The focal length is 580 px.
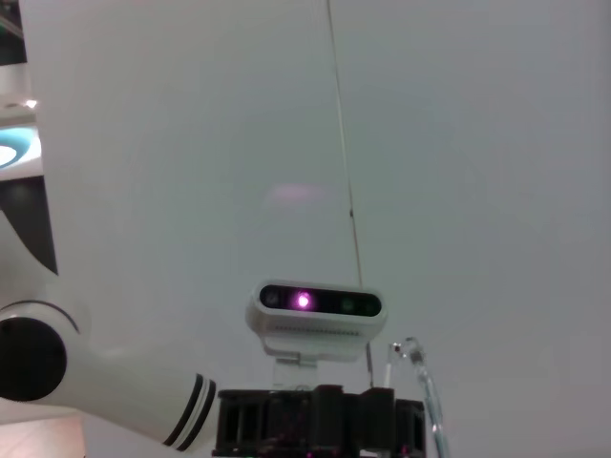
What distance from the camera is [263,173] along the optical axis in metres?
0.754

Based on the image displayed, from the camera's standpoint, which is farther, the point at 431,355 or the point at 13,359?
the point at 431,355

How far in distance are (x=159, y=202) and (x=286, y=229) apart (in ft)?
0.555

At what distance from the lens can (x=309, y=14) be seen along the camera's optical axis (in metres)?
0.727

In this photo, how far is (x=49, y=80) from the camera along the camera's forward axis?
0.739 meters

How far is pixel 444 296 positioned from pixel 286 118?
1.030 feet

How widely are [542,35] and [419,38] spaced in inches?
6.11

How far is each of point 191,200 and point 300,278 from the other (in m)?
0.175

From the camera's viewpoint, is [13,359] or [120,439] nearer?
[13,359]

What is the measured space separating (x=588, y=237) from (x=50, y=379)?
0.672 metres

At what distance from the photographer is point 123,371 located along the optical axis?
390 millimetres

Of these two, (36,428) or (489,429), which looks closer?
(489,429)

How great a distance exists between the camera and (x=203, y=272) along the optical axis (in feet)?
2.509

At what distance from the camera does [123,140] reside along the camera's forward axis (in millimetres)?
747

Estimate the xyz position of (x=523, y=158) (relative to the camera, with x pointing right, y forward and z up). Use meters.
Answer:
(0.276, 0.758, 0.094)

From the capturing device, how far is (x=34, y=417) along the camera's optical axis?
159.17 inches

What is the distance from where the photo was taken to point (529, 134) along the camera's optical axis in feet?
2.474

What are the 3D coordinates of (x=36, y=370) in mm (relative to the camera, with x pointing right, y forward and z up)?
(-172, 366, -88)

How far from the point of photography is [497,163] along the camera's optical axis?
2.488 ft

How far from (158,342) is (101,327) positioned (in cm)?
7.6

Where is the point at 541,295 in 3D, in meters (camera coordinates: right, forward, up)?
(0.307, 0.777, -0.086)

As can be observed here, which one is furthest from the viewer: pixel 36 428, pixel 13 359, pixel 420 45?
pixel 36 428

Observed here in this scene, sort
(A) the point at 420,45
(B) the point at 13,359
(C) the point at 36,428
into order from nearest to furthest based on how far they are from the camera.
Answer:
(B) the point at 13,359 < (A) the point at 420,45 < (C) the point at 36,428
